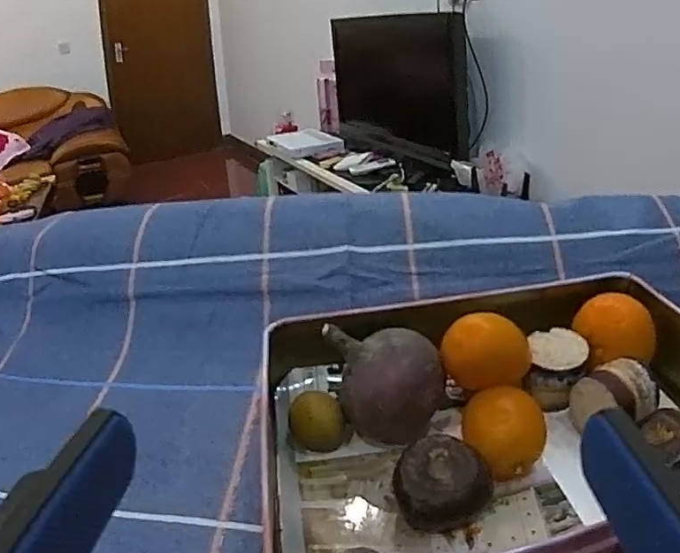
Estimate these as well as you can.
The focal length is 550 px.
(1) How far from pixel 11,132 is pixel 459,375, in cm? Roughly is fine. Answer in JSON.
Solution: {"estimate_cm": 385}
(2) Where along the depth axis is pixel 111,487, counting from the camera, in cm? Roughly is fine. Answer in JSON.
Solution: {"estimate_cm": 9}
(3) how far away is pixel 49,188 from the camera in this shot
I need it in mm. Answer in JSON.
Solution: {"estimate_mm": 2061}
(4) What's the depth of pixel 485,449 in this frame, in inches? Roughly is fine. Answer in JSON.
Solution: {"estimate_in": 8}
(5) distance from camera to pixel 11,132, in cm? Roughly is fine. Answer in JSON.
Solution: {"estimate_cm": 313}
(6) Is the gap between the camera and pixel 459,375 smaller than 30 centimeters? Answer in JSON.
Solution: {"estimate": true}
